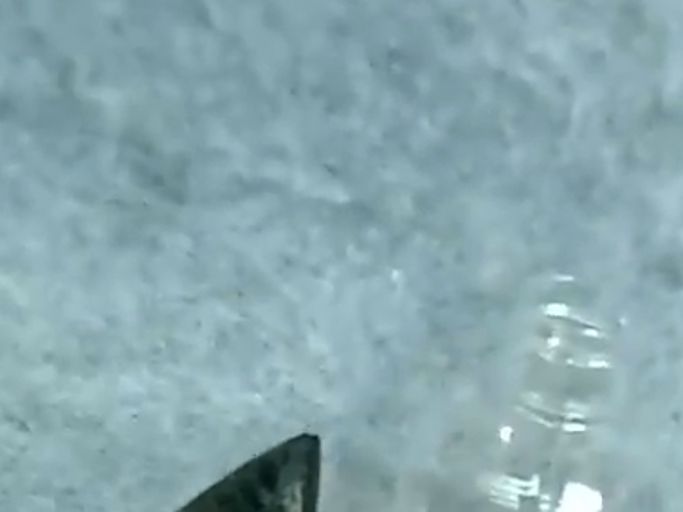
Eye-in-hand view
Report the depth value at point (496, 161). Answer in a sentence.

In this image, the depth of point (496, 161) is roughly 4.8 inches.

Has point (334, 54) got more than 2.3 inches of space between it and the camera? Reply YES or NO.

YES

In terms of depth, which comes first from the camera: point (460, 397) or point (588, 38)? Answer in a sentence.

Checking point (460, 397) against point (588, 38), the one with less depth is point (588, 38).

